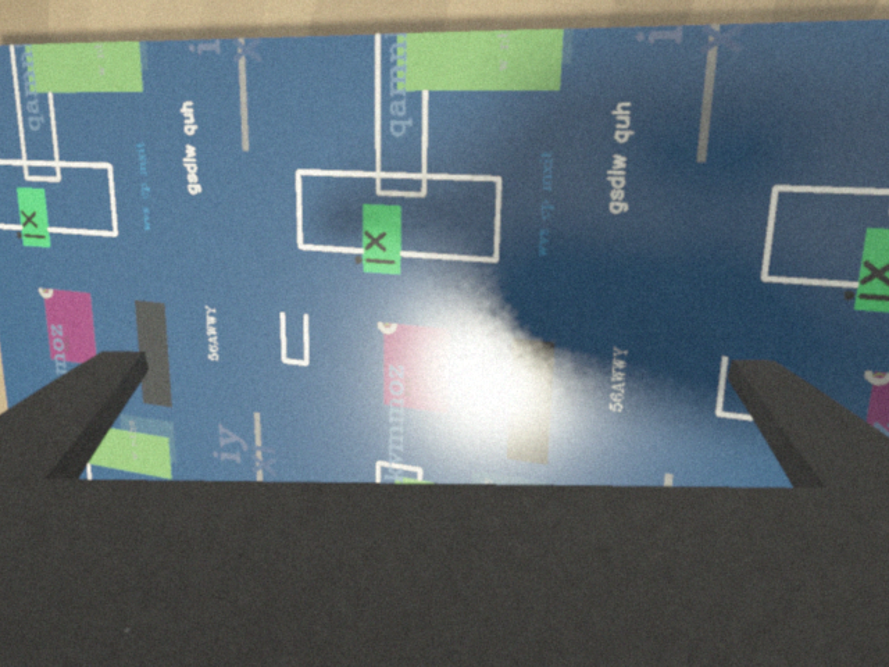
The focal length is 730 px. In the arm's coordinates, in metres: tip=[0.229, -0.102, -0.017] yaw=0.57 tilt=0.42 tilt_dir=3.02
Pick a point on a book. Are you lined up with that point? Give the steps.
Book: pixel (472, 241)
Going straight down, the gripper lands at: (494, 320)
Error right in the image ≈ -0.005 m
Error up in the image ≈ 0.018 m
Image right, in the arm's axes = (cos(yaw), sin(yaw)) = (cos(0.57), sin(0.57)) = (0.842, 0.540)
Image up, in the arm's axes = (-sin(yaw), cos(yaw)) = (-0.540, 0.842)
Move = error right × image right + error up × image up = -0.005 × (0.842, 0.540) + 0.018 × (-0.540, 0.842) = (-0.014, 0.012) m
Target = tip + move = (0.229, -0.102) + (-0.014, 0.012) = (0.215, -0.090) m
Distance to move = √((-0.014)² + 0.012²) = 0.018 m
Lined up (within 0.02 m)? 0.018 < 0.02, so yes
